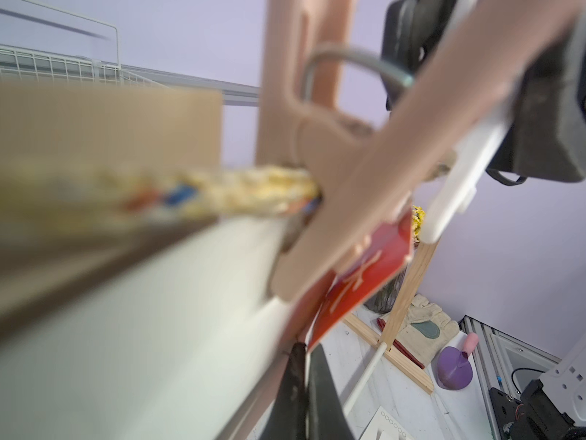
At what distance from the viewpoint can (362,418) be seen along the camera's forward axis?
417 millimetres

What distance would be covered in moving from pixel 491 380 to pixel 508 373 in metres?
0.067

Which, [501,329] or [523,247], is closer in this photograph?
[523,247]

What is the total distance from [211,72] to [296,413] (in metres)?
0.553

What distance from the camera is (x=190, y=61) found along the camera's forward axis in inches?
17.28

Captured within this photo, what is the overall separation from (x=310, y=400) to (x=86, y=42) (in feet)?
1.386

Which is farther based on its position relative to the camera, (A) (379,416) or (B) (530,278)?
(B) (530,278)

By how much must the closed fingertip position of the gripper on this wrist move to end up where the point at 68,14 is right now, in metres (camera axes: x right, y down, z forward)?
(-0.252, -0.260, 0.190)

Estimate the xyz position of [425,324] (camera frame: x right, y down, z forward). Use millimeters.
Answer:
(345, 253, 621)

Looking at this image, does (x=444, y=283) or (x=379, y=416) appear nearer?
(x=379, y=416)

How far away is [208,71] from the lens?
482 mm

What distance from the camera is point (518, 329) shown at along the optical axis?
2.141ft

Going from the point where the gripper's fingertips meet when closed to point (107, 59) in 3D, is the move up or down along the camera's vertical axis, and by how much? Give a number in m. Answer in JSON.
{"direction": "up", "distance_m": 0.243}

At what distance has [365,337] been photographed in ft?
1.819

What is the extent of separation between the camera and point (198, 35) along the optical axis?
1.417 feet

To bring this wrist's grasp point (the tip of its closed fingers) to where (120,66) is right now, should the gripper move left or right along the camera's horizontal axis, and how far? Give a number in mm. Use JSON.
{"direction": "left", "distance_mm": 235}

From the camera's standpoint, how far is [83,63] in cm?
30.4

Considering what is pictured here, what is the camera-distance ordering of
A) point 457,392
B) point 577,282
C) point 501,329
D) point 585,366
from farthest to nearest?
point 501,329 > point 577,282 > point 457,392 > point 585,366

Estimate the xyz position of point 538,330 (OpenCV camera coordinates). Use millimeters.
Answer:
(675, 283, 632)

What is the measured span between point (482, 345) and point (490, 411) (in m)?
0.185

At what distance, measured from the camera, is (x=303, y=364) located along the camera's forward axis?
3.10 inches

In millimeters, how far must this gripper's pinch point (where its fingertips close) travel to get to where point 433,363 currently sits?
597

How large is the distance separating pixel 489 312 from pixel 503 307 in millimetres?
38

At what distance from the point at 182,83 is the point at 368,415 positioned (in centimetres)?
62.0

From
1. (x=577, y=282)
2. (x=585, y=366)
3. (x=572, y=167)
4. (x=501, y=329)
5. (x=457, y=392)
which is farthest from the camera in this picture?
(x=501, y=329)

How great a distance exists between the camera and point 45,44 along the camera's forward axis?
279 millimetres

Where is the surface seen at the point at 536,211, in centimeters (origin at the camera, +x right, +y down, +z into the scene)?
(58.2, -1.9, 54.8)
